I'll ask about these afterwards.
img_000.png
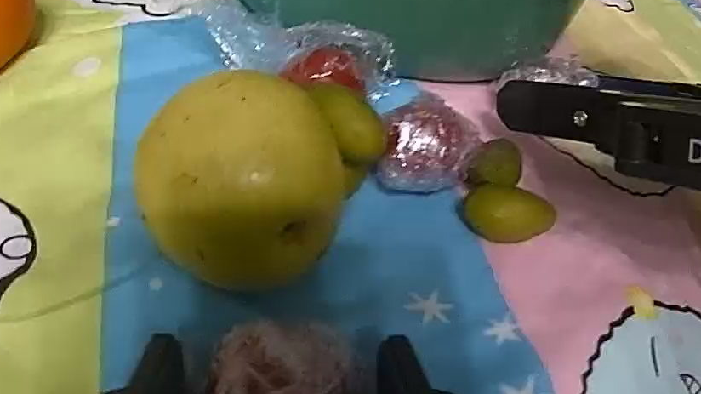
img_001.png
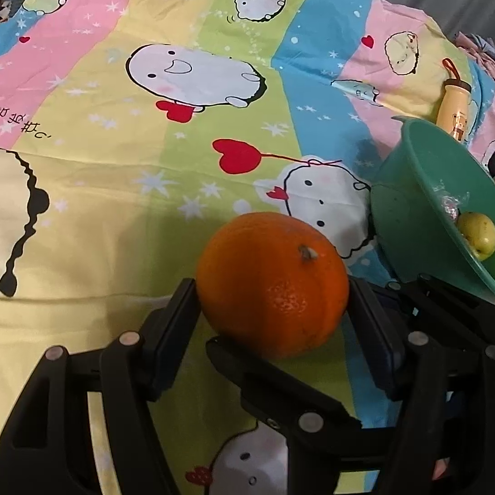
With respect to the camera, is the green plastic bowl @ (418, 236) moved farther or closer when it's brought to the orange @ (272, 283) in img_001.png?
Closer.

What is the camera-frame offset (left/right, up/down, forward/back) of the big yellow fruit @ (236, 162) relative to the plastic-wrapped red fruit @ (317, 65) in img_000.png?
Left by 0.021 m; down by 0.037 m; back by 0.051 m.

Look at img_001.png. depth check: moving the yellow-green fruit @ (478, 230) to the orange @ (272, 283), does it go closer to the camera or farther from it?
Closer.

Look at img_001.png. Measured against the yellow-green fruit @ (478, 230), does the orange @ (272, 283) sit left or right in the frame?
Left.

